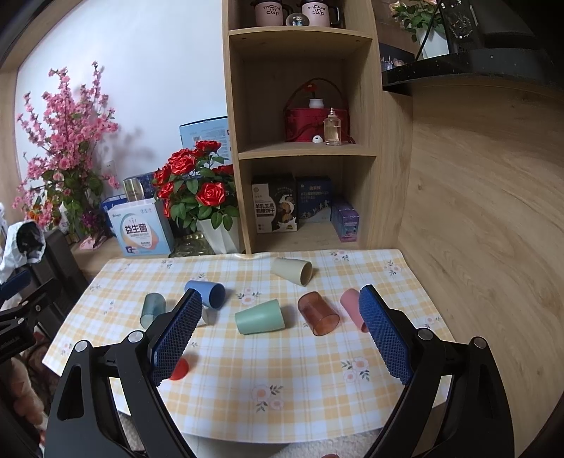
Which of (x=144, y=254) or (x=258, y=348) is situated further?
(x=144, y=254)

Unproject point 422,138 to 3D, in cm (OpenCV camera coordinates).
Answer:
(41.8, -27.7, 48.7)

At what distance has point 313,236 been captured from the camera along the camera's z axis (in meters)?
0.893

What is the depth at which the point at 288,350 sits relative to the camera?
43.3 cm

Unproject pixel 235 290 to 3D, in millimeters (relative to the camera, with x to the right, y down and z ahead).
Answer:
(-124, 163, 608)

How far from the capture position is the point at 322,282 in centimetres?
62.4

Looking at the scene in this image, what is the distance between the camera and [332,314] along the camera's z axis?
0.442m

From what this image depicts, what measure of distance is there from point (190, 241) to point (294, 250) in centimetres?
46.8

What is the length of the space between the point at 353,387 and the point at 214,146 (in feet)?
2.351

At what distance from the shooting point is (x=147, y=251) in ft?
2.734

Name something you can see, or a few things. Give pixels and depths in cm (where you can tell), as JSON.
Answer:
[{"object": "green cup", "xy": [260, 316], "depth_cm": 45.6}, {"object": "red cup", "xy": [179, 370]}, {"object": "amber cup", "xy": [318, 314], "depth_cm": 44.3}]

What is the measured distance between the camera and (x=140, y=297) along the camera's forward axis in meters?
0.582

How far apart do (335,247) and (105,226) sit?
1.234 meters

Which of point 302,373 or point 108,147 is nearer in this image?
point 302,373

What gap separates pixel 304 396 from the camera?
1.086ft

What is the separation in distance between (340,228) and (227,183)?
46.4 centimetres

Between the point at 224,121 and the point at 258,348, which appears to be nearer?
the point at 258,348

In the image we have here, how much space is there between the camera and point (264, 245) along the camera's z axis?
2.808 feet
